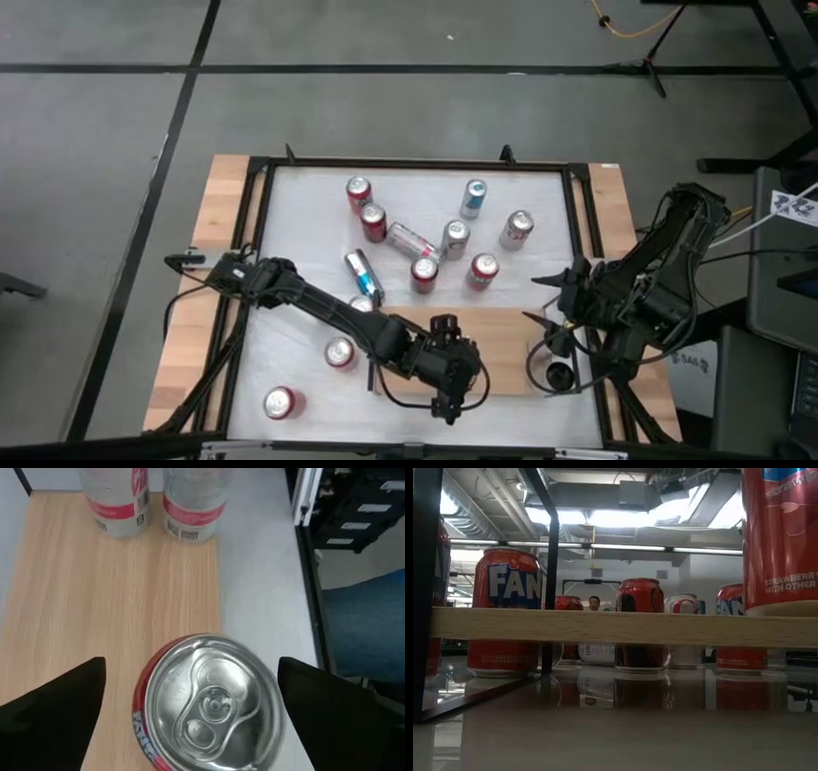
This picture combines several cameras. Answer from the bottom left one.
- What lateral correction lines the TCP up with the red strawberry soda can at (x=209, y=702)? [centimeters] Reply in plain English.
- Just about 0.8 centimetres right.
- How far is the red strawberry soda can at (x=209, y=702) from me, looking through this camera? [centimeters] Reply in plain English.
- That's 10.9 centimetres.
- In the wrist-mounted camera's picture, how far above or below the tool's aim does the red strawberry soda can at (x=209, y=702) appear? [centimeters] Reply in plain English.
- Nudge it 1.3 centimetres down.
